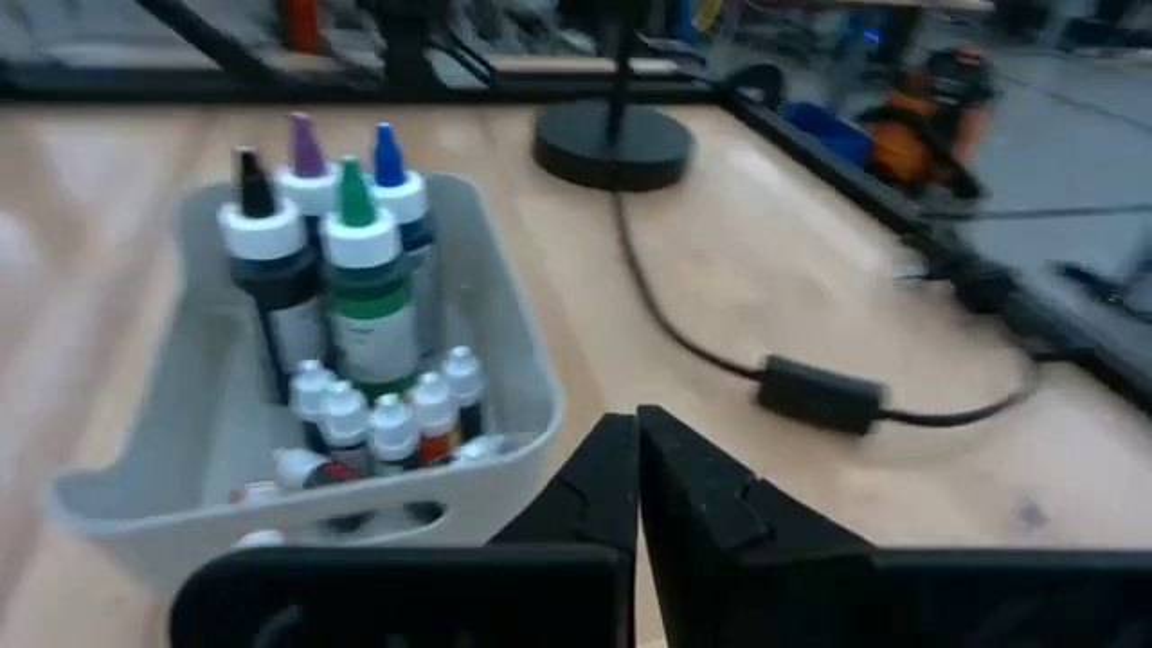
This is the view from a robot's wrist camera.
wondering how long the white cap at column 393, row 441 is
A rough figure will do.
1 in
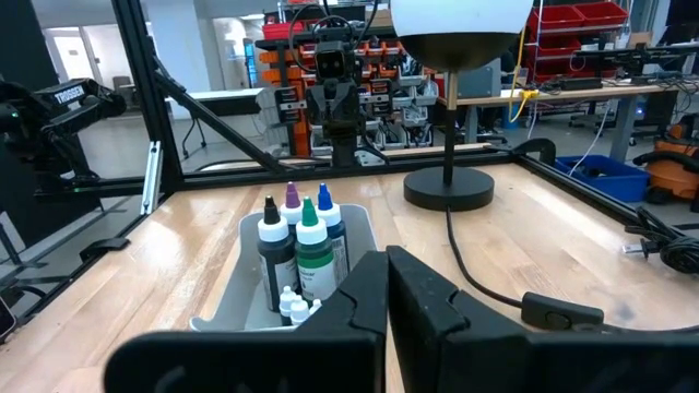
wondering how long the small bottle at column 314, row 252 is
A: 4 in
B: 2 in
A
